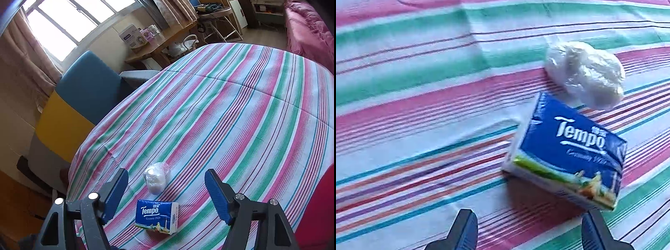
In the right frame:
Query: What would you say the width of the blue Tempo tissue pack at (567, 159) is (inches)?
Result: 2.1 in
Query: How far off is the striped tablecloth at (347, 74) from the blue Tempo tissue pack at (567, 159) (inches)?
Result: 5.9 in
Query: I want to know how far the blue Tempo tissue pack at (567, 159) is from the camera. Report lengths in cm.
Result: 17.1 cm
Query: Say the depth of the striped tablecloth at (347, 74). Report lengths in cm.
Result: 15.7 cm
